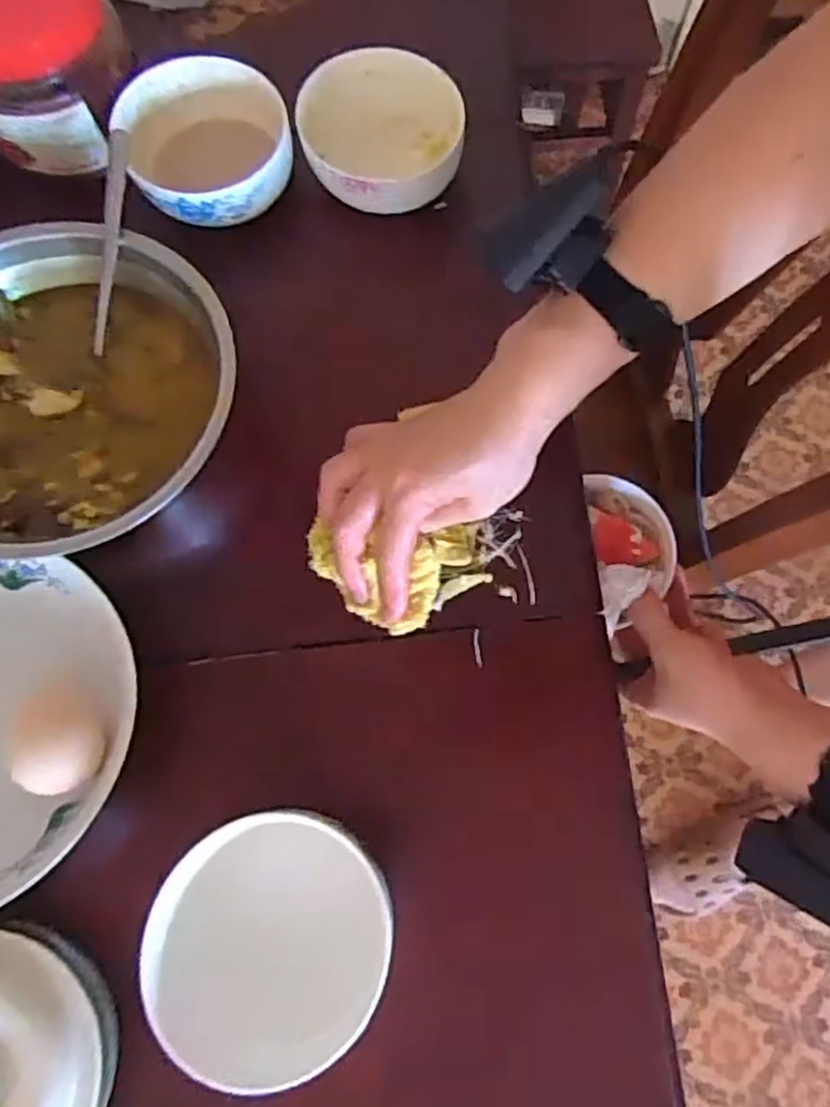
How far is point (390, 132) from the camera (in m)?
0.473
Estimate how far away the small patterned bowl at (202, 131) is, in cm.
49.0
